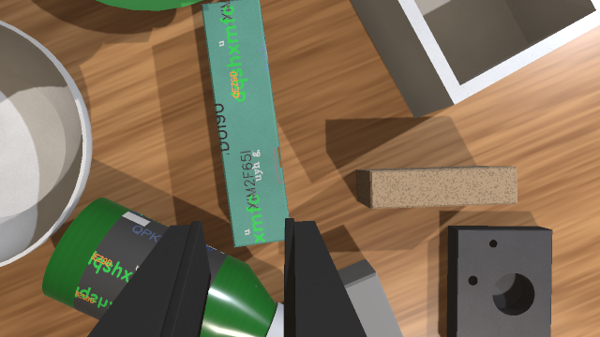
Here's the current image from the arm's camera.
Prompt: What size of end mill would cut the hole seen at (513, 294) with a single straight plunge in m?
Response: 0.02

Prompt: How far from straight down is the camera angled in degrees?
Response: 2

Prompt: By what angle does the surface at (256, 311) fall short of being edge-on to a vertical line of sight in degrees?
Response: 42

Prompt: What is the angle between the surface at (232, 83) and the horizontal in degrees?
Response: 0

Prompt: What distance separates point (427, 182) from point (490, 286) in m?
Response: 0.08

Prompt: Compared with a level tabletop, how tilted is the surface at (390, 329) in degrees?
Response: 0

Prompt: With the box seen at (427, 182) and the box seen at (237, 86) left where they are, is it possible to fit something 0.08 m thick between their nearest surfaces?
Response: No.

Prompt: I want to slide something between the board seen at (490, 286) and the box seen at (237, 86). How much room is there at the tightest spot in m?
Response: 0.08

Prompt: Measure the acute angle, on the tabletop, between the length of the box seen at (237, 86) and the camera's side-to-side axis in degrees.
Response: 82

